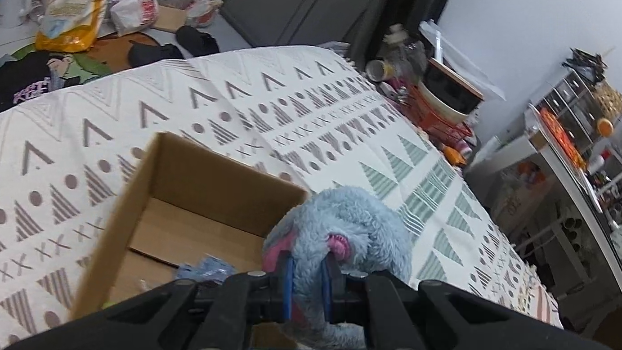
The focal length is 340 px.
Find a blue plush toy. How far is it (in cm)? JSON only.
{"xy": [343, 231], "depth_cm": 14.3}
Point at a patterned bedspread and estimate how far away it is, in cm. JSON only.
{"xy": [87, 148], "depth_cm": 31.7}
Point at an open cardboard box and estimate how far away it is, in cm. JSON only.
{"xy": [203, 202], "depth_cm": 33.5}
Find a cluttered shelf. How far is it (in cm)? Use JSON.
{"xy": [581, 159], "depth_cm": 72.4}
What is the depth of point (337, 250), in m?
0.14
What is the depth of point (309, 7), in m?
1.30
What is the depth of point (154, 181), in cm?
31.8
